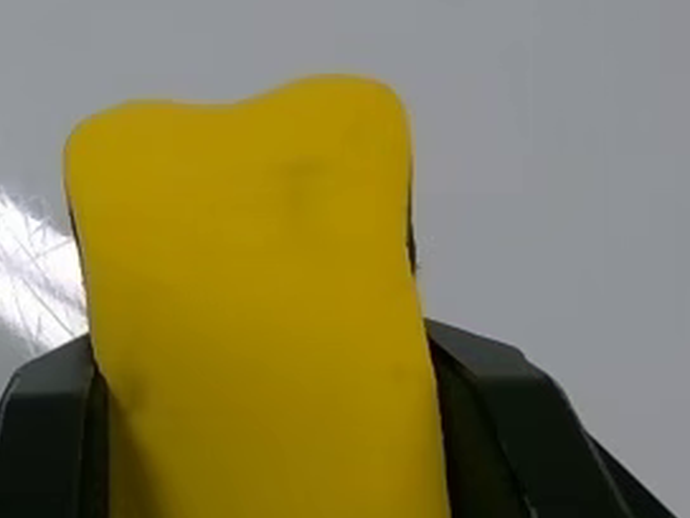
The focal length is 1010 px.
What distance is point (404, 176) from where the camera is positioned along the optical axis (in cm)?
9.8

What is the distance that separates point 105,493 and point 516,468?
0.031m

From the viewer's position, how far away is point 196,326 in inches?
3.42

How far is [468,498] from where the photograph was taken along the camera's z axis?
3.19 inches

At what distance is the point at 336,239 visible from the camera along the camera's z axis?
0.093 meters

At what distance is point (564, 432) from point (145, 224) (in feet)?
0.133

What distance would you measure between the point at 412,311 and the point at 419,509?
0.018 metres

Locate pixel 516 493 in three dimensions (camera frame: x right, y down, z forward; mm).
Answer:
(12, 16, 73)

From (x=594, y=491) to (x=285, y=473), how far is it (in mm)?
23

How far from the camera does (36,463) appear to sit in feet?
0.229

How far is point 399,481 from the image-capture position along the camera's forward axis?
81 mm

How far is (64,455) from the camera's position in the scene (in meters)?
0.070

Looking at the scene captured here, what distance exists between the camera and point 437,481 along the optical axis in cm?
8.3

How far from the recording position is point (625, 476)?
7.6 cm

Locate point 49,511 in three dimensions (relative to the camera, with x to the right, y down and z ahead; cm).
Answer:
(-2.0, 1.7, 6.5)

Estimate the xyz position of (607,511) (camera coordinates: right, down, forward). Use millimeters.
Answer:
(17, 17, 72)
